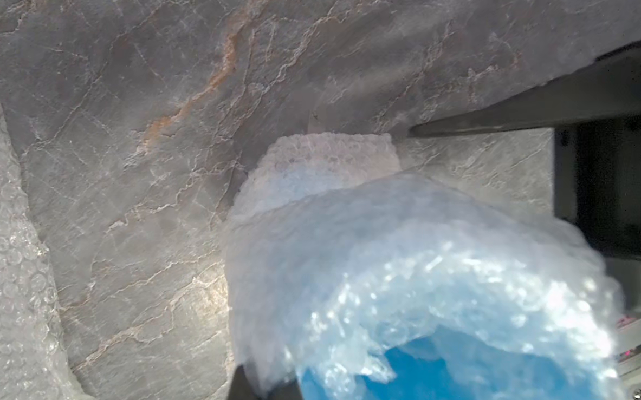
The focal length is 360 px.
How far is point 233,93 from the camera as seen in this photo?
22.2 cm

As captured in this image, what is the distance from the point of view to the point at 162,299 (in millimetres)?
238

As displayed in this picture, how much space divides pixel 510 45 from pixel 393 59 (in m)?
0.081

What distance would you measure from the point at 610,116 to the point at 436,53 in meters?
0.130

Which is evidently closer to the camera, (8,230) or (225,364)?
(8,230)

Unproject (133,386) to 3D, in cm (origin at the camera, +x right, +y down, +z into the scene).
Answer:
(-13.3, 12.5, 24.6)

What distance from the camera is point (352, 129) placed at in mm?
248

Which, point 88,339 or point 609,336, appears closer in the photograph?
point 609,336

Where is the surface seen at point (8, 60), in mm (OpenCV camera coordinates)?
(-184, -77, 181)

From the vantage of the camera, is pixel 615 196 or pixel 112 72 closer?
pixel 615 196

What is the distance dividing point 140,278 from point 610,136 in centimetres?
24.6

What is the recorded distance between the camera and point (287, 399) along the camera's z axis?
0.081m

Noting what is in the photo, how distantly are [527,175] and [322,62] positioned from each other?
0.548ft

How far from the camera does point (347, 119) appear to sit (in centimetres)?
24.5

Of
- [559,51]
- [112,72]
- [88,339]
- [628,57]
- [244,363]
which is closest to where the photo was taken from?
[244,363]

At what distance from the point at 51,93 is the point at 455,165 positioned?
0.879 ft

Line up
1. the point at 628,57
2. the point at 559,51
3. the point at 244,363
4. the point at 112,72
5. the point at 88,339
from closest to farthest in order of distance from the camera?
the point at 244,363 → the point at 628,57 → the point at 112,72 → the point at 88,339 → the point at 559,51

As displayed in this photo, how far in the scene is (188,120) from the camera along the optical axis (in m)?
0.217

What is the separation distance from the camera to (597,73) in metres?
0.141

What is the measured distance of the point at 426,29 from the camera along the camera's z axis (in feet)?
0.809

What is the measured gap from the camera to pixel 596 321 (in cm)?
9.8

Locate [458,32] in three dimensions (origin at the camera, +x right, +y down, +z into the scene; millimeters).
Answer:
(87, -103, 253)

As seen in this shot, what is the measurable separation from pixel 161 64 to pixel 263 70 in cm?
6.3
